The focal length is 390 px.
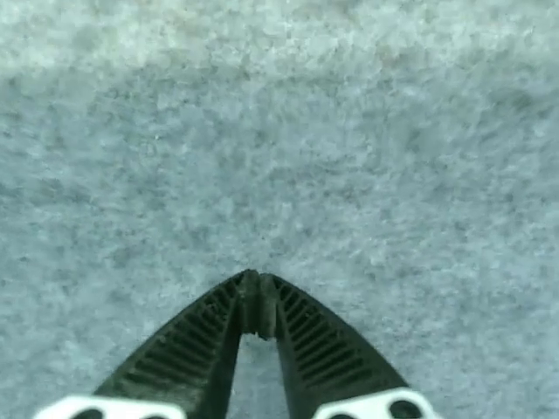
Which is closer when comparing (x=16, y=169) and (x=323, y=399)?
(x=323, y=399)

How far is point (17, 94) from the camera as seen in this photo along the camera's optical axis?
113 mm

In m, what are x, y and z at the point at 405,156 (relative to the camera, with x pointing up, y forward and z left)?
(0.015, 0.114, -0.033)

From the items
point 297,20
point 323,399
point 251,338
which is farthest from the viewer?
point 251,338

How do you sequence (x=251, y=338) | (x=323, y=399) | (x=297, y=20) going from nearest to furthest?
(x=323, y=399), (x=297, y=20), (x=251, y=338)

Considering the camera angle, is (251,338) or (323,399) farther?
(251,338)

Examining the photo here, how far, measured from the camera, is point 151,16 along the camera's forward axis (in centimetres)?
10.6

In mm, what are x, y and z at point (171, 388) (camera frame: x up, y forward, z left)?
(-36, 80, 24)

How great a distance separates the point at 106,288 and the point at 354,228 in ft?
0.270

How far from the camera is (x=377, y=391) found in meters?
0.079

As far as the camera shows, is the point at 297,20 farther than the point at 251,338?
No

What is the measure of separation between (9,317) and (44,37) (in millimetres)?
91

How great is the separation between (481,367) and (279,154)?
9.8 centimetres

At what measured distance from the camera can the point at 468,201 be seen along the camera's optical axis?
0.117m

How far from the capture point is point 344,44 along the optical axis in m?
0.106

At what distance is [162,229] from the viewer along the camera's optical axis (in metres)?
0.122

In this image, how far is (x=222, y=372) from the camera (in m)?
0.093

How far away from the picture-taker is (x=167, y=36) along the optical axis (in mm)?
107

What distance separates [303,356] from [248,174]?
0.054 m

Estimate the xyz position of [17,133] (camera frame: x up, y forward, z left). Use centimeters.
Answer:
(2.3, 11.6, 8.0)

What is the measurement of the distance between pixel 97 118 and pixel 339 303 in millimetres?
92

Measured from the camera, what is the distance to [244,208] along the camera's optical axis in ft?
0.393

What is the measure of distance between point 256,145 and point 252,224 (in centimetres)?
2.4
